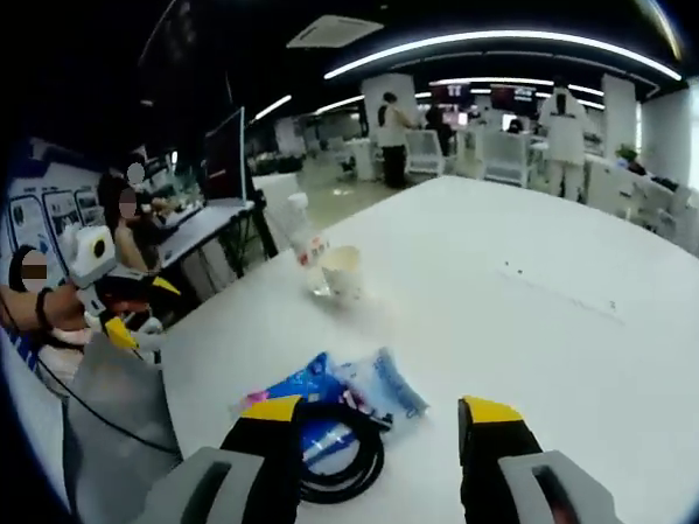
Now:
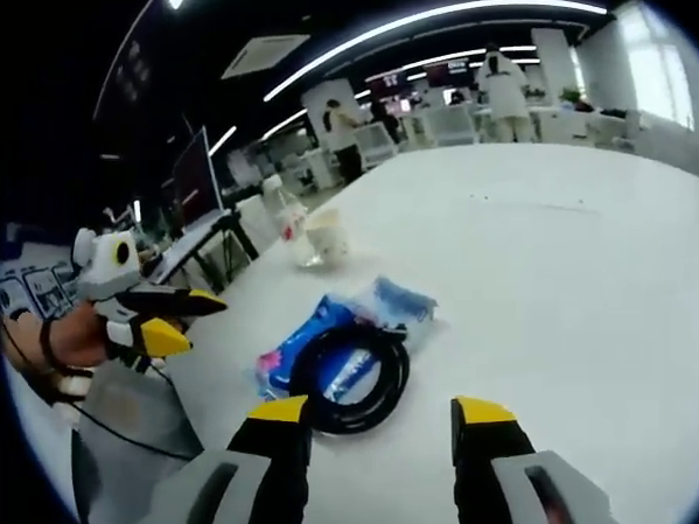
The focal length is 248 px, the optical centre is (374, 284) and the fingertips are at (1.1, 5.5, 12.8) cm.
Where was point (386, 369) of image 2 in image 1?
[364, 450]
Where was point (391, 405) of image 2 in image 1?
[360, 488]
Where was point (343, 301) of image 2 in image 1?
[340, 366]
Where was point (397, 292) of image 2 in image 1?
[395, 379]
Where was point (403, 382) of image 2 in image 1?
[376, 472]
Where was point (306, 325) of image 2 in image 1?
[299, 373]
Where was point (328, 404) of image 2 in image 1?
[305, 467]
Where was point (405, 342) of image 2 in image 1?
[387, 434]
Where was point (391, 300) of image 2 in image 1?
[388, 382]
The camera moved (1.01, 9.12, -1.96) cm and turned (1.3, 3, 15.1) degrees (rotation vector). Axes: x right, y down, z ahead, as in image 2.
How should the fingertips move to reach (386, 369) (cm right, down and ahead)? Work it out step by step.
In image 1: (364, 450)
Lens distortion: too large to triangulate
Depth ≈ 20.8 cm
Right of the camera ≈ 1.1 cm
Down from the camera ≈ 7.4 cm
Offset = (right, down, depth) - fingertips = (1.1, 7.4, 20.8) - (1.1, 5.5, 12.8) = (0.0, 1.9, 8.0) cm
Between the fingers? no
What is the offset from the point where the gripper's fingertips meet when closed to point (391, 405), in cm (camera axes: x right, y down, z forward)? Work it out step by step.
In image 1: (360, 488)
Lens distortion: too large to triangulate
Depth ≈ 18.4 cm
Right of the camera ≈ 1.4 cm
Down from the camera ≈ 9.8 cm
Offset = (right, down, depth) - fingertips = (1.4, 9.8, 18.4) - (1.1, 5.5, 12.8) = (0.3, 4.3, 5.6) cm
Between the fingers? no
